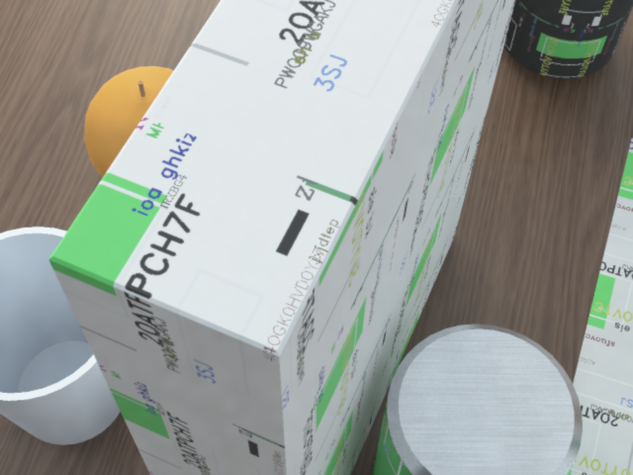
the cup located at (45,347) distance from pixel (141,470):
8.1 cm
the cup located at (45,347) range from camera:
49.6 cm
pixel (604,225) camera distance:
54.0 cm
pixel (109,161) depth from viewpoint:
50.3 cm
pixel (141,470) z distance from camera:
47.0 cm
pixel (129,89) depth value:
50.3 cm
